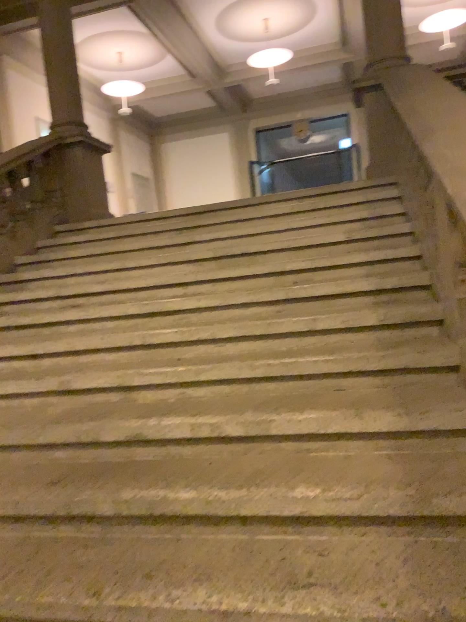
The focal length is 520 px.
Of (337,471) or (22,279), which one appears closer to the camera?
(337,471)

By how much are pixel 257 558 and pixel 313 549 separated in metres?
0.17

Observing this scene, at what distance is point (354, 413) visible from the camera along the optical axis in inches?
76.6

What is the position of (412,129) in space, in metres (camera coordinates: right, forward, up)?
(0.86, 2.46, 0.84)

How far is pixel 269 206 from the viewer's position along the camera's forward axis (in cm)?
436

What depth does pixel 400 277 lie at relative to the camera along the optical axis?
9.10 feet

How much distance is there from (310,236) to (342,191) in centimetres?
83

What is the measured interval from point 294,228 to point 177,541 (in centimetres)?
259

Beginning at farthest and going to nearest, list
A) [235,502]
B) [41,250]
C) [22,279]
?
1. [41,250]
2. [22,279]
3. [235,502]

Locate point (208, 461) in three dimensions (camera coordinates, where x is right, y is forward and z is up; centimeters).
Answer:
(-9, 195, -59)

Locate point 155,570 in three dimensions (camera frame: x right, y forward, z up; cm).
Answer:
(-23, 156, -81)

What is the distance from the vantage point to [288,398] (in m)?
2.16

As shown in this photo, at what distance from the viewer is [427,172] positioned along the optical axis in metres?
2.77

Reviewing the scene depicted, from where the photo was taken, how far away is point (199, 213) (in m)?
4.60

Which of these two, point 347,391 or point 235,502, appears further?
point 347,391

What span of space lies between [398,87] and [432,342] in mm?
2033

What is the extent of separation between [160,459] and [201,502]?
0.34 m

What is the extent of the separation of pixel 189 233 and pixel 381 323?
6.86ft

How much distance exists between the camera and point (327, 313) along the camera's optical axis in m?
2.70

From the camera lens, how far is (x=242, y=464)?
6.21ft

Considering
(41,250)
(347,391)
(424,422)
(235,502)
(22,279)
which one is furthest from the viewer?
(41,250)

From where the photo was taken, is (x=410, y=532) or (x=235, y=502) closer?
(x=410, y=532)

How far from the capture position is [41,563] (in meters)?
1.68
